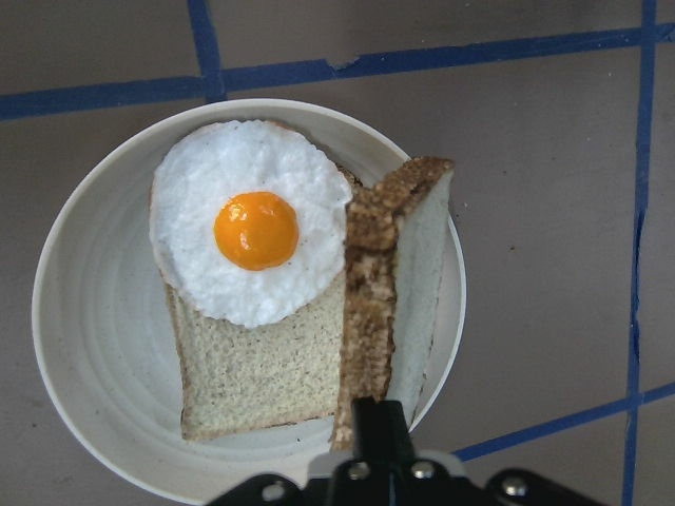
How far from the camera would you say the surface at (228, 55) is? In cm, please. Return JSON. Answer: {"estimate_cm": 22.1}
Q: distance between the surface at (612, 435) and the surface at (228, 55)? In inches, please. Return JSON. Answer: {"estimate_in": 13.4}
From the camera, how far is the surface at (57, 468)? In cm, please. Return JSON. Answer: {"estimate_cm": 24.2}
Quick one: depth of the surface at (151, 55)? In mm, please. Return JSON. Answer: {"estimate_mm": 213}
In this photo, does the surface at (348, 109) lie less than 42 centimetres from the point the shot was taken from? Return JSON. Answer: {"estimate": true}
